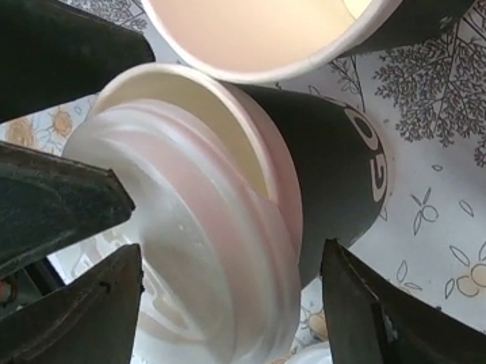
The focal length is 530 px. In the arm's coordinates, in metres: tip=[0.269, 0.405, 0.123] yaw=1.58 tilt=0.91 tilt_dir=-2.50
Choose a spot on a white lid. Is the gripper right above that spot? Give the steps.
White lid: at (218, 310)
Spot straight below the gripper: (231, 255)
Gap right in the picture ≈ 0.009 m (measured parallel to the ground, though from here the point appears left of the landing spot)
Gap up in the picture ≈ -0.009 m
Picture right, in the arm's axes = (cos(yaw), sin(yaw)) = (cos(1.58), sin(1.58)) = (-0.009, 1.000)
Picture up, in the arm's axes = (-sin(yaw), cos(yaw)) = (-1.000, -0.009)
Move = gap right × picture right + gap up × picture up = 0.009 × (-0.009, 1.000) + (-0.009) × (-1.000, -0.009) = (0.009, 0.009) m
Goal = tip + move = (0.269, 0.405) + (0.009, 0.009) = (0.278, 0.414) m
Distance to move = √(0.009² + 0.009²) = 0.013 m
Lined up (within 0.02 m)? 0.013 < 0.02, so yes
